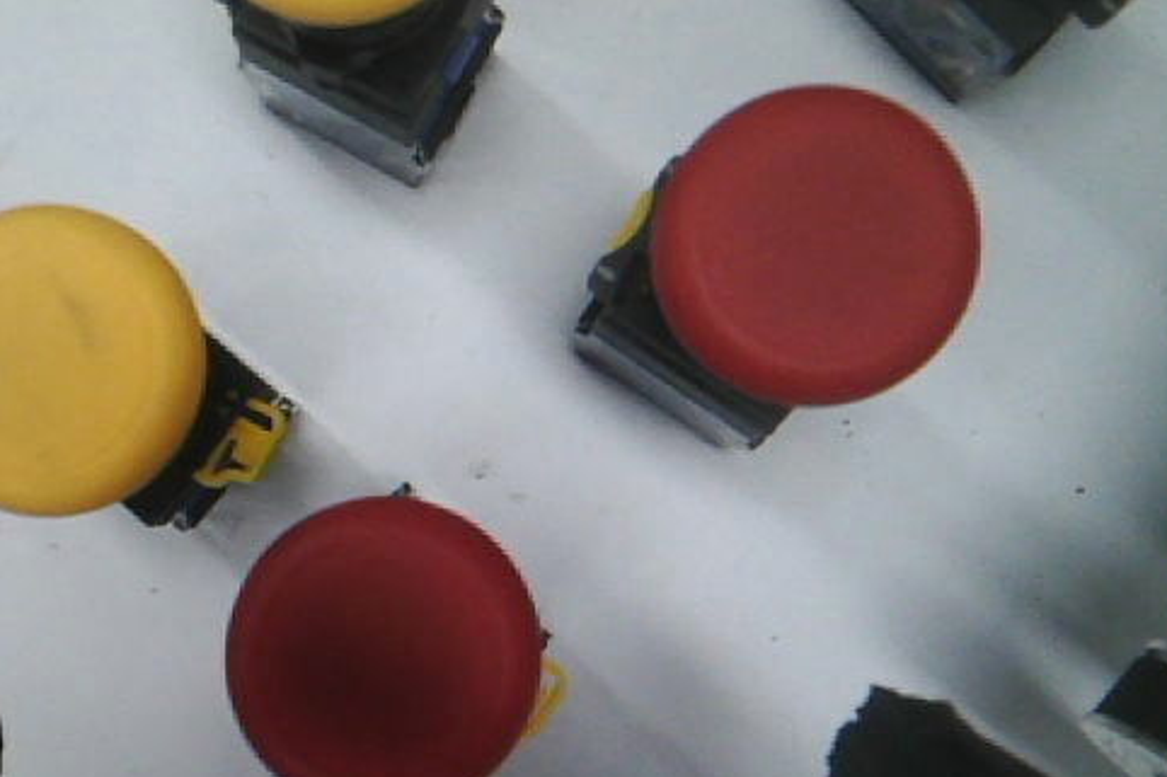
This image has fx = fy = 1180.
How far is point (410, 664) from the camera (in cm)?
14.0
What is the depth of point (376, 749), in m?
0.14
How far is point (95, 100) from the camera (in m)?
0.22
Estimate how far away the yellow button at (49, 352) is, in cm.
14.2
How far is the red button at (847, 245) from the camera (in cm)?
13.7
